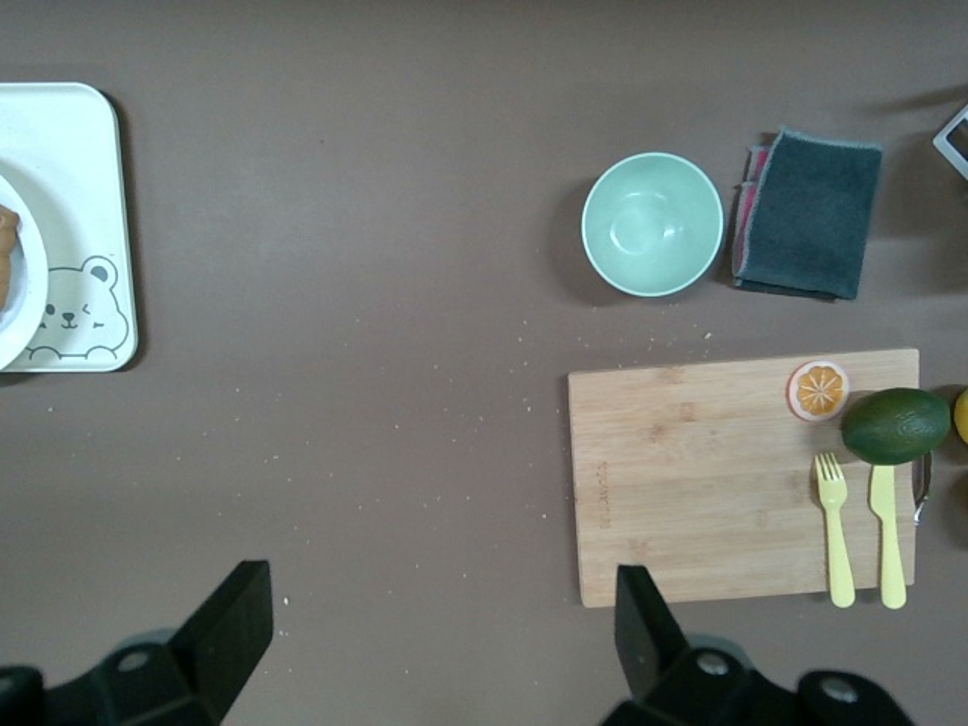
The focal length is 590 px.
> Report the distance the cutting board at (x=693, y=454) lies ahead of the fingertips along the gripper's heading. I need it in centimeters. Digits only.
39.0
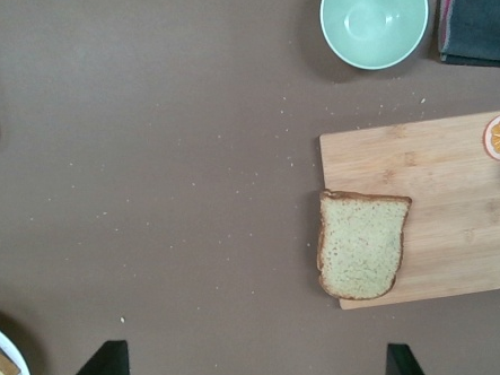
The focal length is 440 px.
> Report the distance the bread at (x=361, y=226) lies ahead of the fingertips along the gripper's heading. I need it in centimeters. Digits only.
39.0
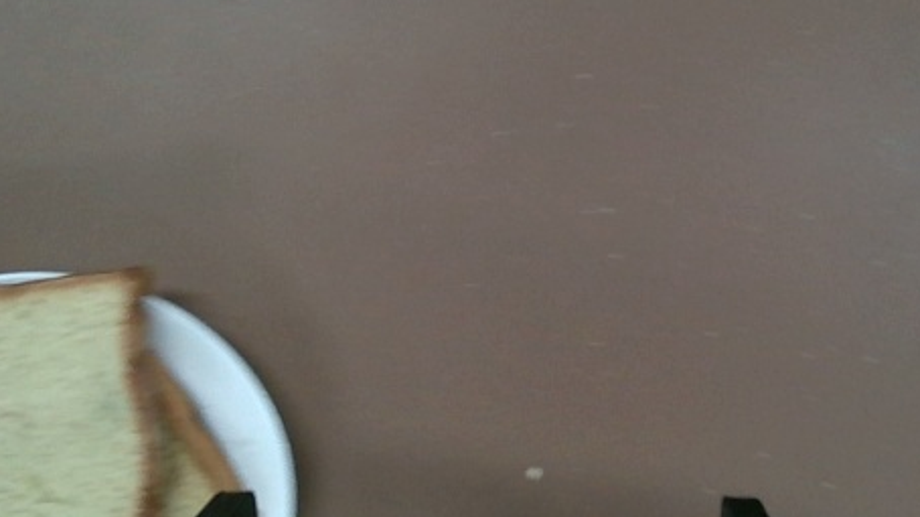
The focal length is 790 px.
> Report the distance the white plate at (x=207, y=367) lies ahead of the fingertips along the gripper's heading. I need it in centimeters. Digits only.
21.7
